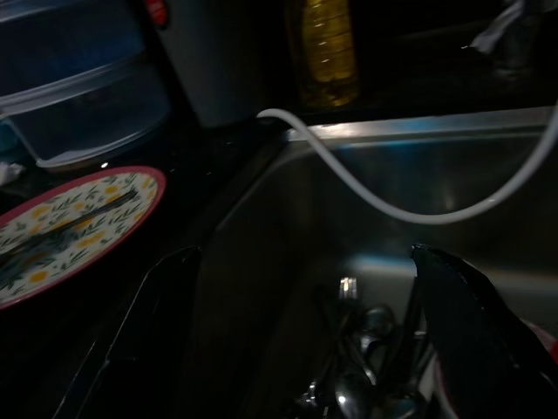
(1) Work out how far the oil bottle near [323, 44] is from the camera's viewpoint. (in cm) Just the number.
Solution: 41
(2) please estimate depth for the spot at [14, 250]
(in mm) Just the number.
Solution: 322
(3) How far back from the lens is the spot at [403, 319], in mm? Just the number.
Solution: 402
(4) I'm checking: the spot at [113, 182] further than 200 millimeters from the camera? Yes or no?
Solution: yes
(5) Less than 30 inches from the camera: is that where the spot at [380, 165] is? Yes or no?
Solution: yes
